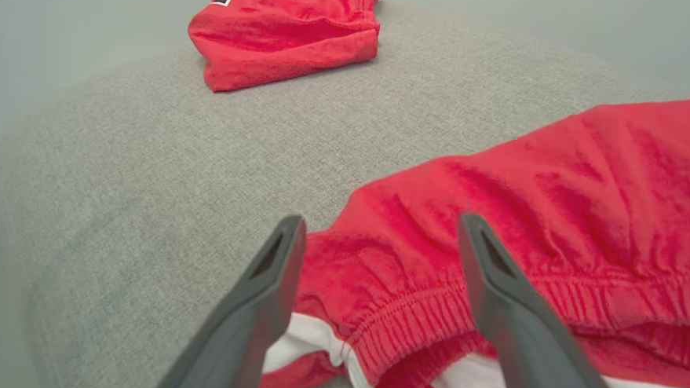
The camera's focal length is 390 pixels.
The z-distance from the camera to the spot at x=279, y=260 is 3.6 in.
From the spot at x=599, y=150 to the spot at x=396, y=30 it is 11.5 in.
Between the spot at x=127, y=293 and the spot at x=681, y=290, the greater distance from the camera belongs to the spot at x=127, y=293.
The additional distance from the camera to the spot at x=599, y=150, beyond the spot at x=526, y=364, is 3.3 in.
A string stretched from the spot at x=681, y=290 to the spot at x=526, y=364 would measure 3.4 in.
Relative to the camera, the spot at x=142, y=243 sits at a depth of 9.0 in.
